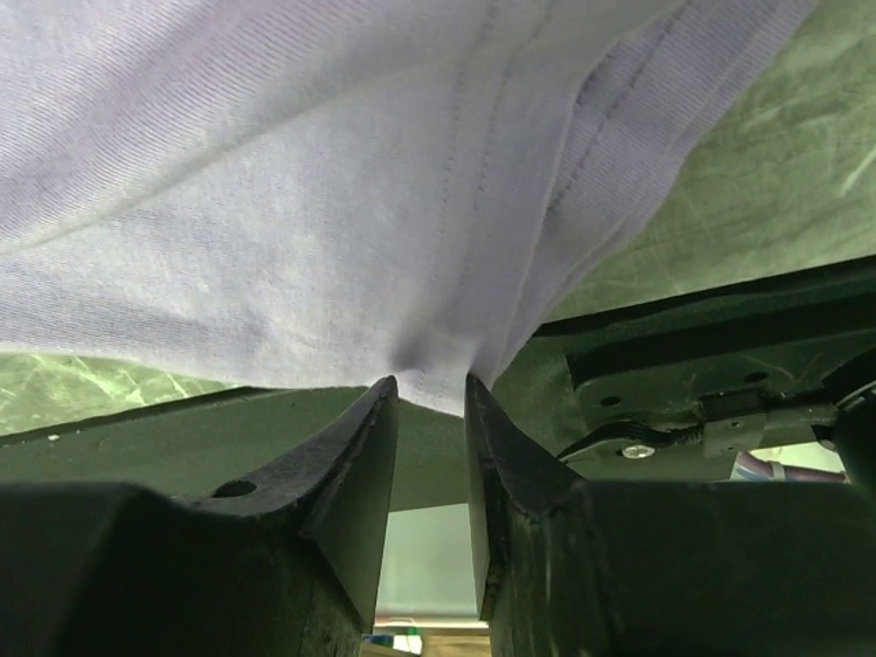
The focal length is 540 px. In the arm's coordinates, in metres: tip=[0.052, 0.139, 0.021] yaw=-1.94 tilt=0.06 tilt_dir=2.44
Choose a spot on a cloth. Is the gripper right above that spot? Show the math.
Cloth: at (260, 192)
Spot straight below the gripper: (430, 371)
Offset right in the image ≈ -0.032 m
Offset up in the image ≈ 0.061 m
Image right, in the arm's axes = (cos(yaw), sin(yaw)) = (cos(-1.94), sin(-1.94)) = (-0.361, -0.933)
Image up, in the arm's axes = (-sin(yaw), cos(yaw)) = (0.933, -0.361)
Move = offset right · image right + offset up · image up = -0.032 · (-0.361, -0.933) + 0.061 · (0.933, -0.361) = (0.068, 0.008) m
Goal = tip + move = (0.052, 0.139) + (0.068, 0.008) = (0.120, 0.147) m
Length of the move = √(0.068² + 0.008²) = 0.068 m
Lined up (within 0.02 m)? 0.068 ≥ 0.02, so no
